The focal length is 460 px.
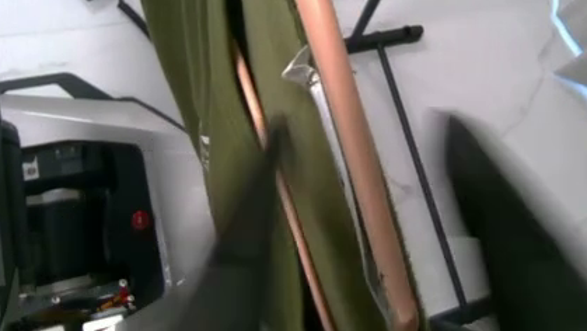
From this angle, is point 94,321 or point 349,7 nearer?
point 94,321

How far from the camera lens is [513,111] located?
3.909 feet

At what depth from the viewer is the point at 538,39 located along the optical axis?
1.239 meters

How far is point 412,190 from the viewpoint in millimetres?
1116

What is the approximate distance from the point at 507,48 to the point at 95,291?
1169 millimetres

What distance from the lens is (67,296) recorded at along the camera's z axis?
2.704 ft

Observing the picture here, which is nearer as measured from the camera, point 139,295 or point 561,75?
point 139,295

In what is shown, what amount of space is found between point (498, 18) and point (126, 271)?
45.07 inches

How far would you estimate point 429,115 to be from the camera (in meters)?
1.163

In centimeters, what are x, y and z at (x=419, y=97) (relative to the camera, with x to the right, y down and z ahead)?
(33.5, -18.0, 116.9)

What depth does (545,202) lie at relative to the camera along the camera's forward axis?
115.6cm

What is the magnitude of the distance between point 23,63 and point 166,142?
1.534ft

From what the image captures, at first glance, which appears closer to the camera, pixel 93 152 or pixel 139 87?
pixel 93 152

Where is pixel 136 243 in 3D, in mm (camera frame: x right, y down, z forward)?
(-266, 131, 808)

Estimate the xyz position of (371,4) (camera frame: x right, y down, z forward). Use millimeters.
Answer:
(172, -350, 957)

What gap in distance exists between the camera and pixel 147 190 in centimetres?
80.7

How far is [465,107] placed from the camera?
46.43 inches

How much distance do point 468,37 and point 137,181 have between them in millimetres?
944

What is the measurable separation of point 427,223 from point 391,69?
410 mm

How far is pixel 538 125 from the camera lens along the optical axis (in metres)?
1.191

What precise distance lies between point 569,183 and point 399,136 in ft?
1.608
